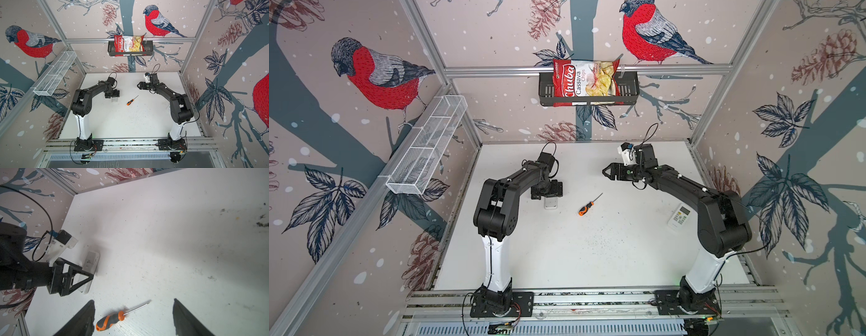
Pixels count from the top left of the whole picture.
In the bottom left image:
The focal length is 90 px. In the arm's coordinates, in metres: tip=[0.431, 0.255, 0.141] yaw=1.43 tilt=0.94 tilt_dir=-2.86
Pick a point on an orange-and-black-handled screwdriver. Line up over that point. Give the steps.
Orange-and-black-handled screwdriver: at (111, 320)
Going straight down, the gripper lands at: (162, 296)
Gap right in the image ≈ -0.123 m
Gap up in the image ≈ -0.052 m
Image right, in the arm's axes = (cos(yaw), sin(yaw)) = (cos(1.43), sin(1.43)) = (0.140, 0.990)
Image up, in the arm's axes = (-sin(yaw), cos(yaw)) = (-0.990, 0.140)
Move = gap right * image right + gap up * image up = -0.123 * (0.140, 0.990) + (-0.052) * (-0.990, 0.140) = (0.034, -0.129) m
New position = tip + move = (0.431, 0.255) + (0.034, -0.129) = (0.465, 0.126) m
Length of the move = sqrt(0.034^2 + (-0.129)^2) = 0.133 m
Lined up to begin with (within 0.02 m)? 0.133 >= 0.02, so no
